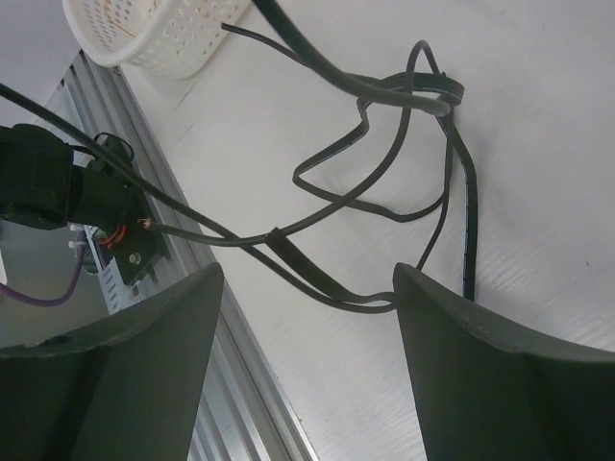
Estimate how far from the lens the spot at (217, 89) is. 402 millimeters.
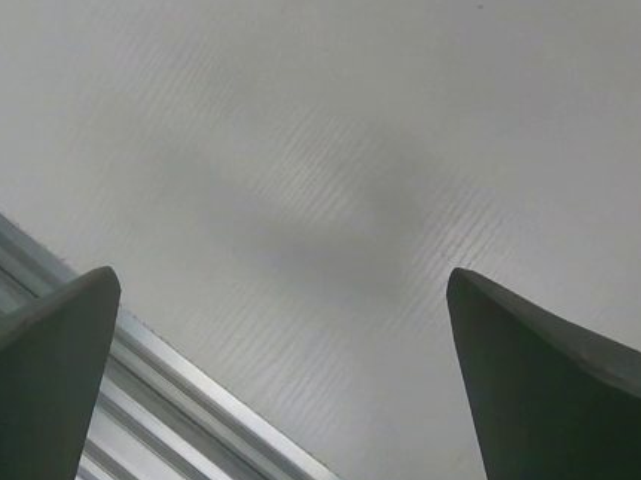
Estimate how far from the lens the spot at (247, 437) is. 346 millimeters.
